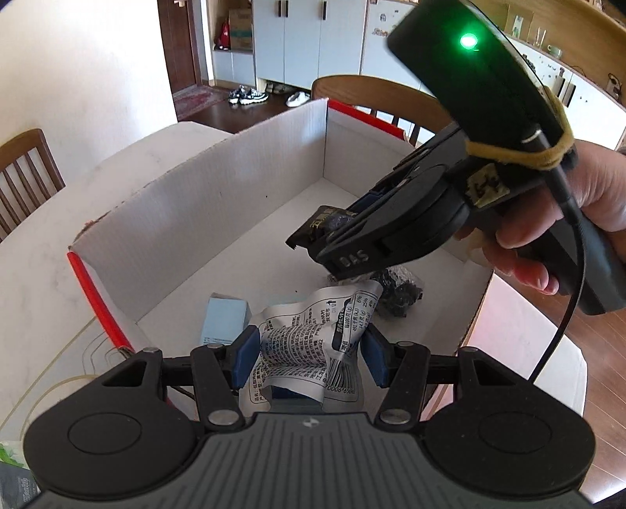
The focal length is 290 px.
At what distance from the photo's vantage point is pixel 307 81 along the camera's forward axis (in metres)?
1.915

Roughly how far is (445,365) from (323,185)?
11.63 inches

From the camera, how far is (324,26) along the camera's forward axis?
58.53 inches

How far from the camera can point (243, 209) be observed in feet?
0.930

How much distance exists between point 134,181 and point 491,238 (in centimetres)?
43.2

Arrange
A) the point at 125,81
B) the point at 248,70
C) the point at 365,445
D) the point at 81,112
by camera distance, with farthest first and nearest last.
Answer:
1. the point at 248,70
2. the point at 125,81
3. the point at 81,112
4. the point at 365,445

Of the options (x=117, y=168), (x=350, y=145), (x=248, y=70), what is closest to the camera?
(x=350, y=145)

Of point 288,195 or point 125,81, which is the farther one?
point 125,81

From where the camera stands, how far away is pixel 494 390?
0.061 metres

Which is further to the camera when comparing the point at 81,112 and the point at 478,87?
the point at 81,112

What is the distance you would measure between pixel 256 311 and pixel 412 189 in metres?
0.177

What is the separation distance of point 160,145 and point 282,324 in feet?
1.419

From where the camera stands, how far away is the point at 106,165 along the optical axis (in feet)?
1.275

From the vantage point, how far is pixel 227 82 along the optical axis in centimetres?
239.4

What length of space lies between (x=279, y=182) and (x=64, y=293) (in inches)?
11.14

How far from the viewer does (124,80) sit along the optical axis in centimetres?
77.6

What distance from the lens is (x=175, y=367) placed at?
89 millimetres

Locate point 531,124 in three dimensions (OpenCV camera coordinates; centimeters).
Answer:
(6.8, -4.2, 6.4)

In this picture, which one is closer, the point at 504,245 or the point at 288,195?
the point at 504,245

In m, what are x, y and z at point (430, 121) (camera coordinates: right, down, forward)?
(0.252, -0.296, 0.534)

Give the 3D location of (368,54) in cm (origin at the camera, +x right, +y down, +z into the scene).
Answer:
(36.1, -130.6, 149.1)

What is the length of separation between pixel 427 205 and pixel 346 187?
252 mm

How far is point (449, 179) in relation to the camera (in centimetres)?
9.8
